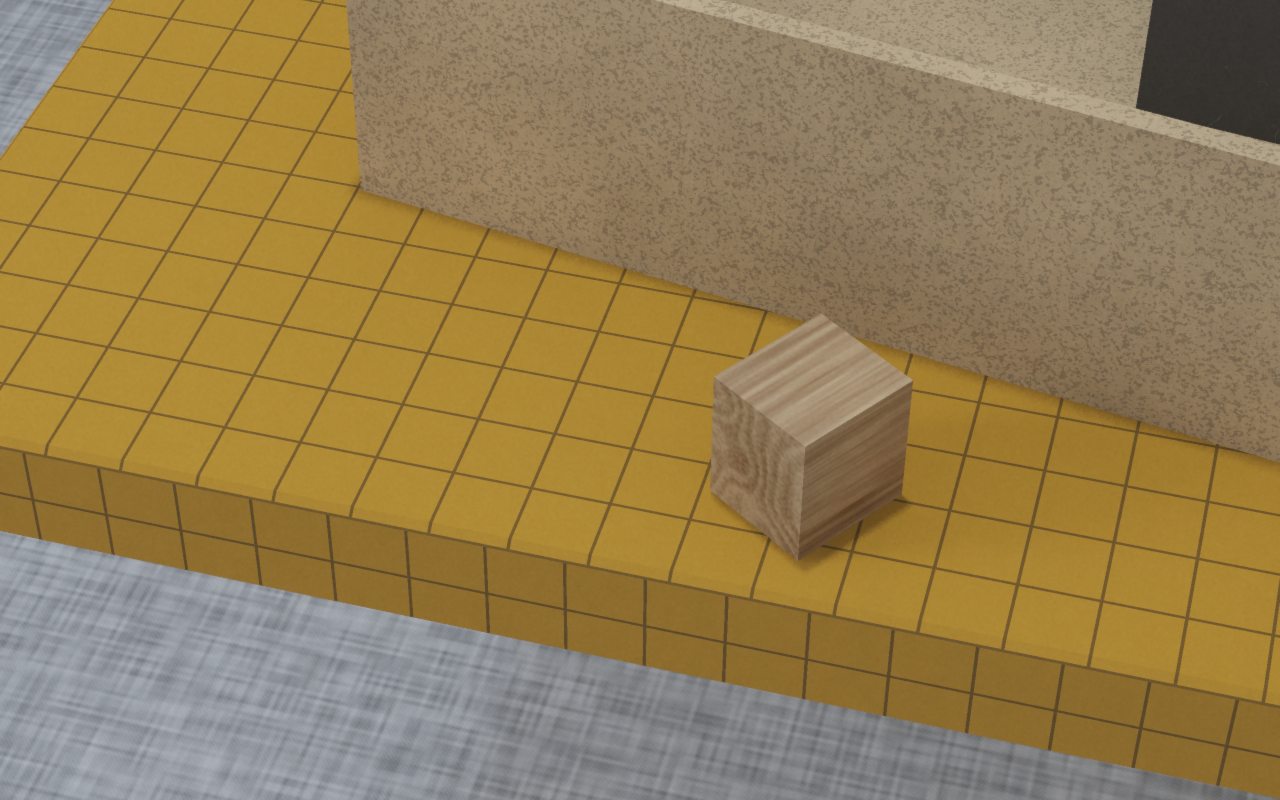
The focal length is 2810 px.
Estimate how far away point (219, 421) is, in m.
0.597
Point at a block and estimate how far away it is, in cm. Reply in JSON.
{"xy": [809, 435], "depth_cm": 54.9}
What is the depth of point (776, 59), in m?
0.579
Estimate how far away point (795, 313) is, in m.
0.622
